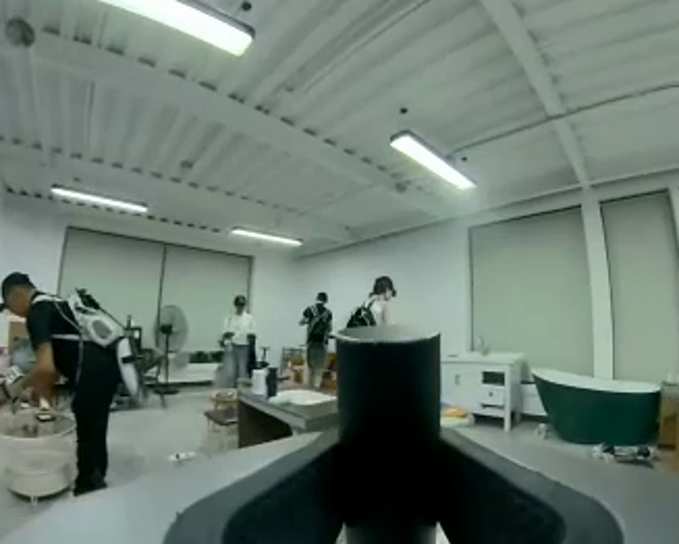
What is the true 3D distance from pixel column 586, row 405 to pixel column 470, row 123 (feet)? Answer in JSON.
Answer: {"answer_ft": 9.1}
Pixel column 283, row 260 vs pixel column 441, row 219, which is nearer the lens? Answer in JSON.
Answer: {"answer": "pixel column 441, row 219"}
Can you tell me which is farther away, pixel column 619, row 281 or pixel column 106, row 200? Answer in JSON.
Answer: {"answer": "pixel column 106, row 200"}
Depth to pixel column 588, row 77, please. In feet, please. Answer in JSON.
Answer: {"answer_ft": 5.3}
